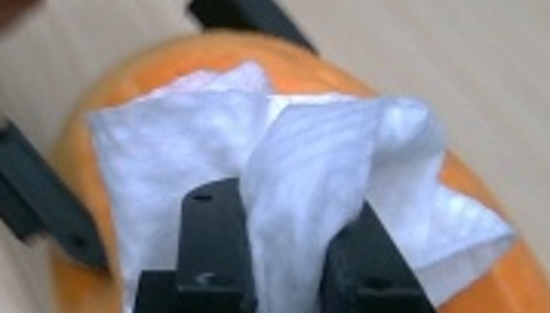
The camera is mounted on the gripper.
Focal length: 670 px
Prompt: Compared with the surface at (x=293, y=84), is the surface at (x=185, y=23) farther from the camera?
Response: Yes

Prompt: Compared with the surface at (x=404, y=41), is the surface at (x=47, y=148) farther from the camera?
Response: No

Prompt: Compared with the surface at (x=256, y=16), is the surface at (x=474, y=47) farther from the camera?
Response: Yes

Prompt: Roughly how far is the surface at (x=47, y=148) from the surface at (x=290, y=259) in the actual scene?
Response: Around 22.5 cm

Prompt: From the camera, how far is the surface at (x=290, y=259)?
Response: Around 8.1 cm

